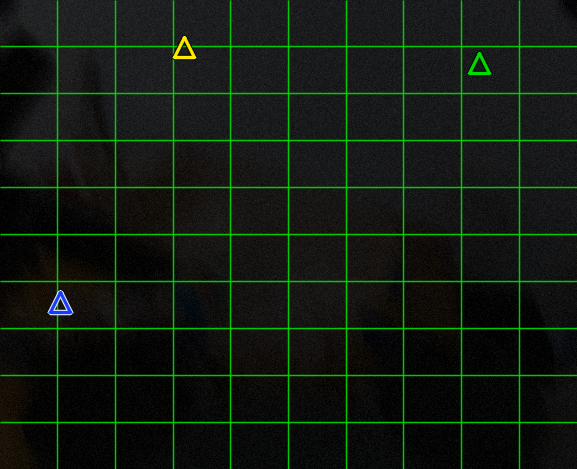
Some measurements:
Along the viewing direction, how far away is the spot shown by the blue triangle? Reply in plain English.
The depth is 0.205 metres.
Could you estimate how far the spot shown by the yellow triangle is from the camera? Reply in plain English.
Maybe 0.344 metres.
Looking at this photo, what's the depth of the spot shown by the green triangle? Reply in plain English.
The camera is 0.237 metres from the spot shown by the green triangle.
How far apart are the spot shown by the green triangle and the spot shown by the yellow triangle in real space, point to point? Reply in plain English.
It's about 0.476 metres.
